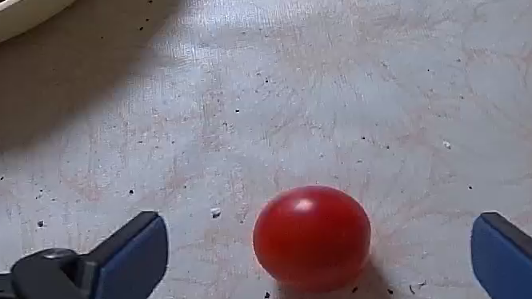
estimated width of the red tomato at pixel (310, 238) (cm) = 3.4
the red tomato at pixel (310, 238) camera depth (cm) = 16.0
